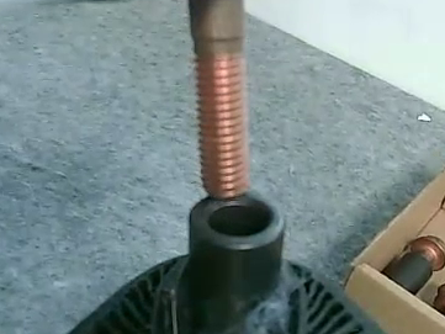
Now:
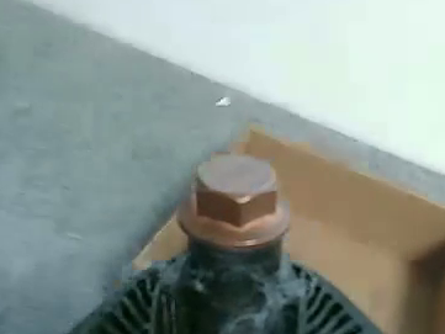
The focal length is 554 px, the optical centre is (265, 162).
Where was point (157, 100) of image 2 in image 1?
[357, 110]
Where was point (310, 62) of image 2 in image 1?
out of view
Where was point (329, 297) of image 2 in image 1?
on the gripper
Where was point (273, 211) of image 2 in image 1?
moved
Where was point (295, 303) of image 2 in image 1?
on the gripper
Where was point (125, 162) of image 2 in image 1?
[327, 166]
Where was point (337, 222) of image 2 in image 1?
out of view
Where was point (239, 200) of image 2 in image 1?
moved
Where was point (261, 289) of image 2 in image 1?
on the gripper
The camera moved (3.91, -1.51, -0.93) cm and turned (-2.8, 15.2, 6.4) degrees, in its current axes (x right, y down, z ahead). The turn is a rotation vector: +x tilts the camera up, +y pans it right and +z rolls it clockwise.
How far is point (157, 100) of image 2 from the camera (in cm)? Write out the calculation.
In image 1: (357, 110)
Lens distortion: small
With the camera's turn undone = (357, 110) rotated by (2.8, -15.2, -6.4) degrees = (201, 81)
Shift in x = 201 - 157 = 44 px
Pixels from centre = 201 - 265 = -64 px
Depth = (focal length * move right - pixels from centre * move ahead) / shift = (554 * 3.91 - (-64) * (-0.93)) / 44 = (2166.14 - 59.52) / 44 = 2106.62 / 44 = 47.9 cm
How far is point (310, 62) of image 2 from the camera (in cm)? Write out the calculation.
In image 1: out of view, so can't triangulate
Depth by eye: about 47.9 cm
